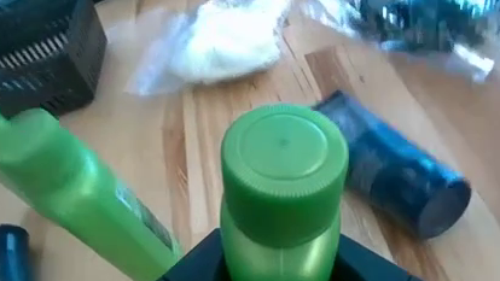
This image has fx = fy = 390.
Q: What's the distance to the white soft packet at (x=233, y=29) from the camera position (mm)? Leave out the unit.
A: 258
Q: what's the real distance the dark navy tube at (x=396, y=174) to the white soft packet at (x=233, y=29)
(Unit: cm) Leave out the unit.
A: 15.5
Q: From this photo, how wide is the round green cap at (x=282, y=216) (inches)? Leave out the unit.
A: 0.8
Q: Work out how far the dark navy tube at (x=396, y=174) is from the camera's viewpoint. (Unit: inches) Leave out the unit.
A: 6.1
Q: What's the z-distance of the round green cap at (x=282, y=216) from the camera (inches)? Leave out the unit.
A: 2.5
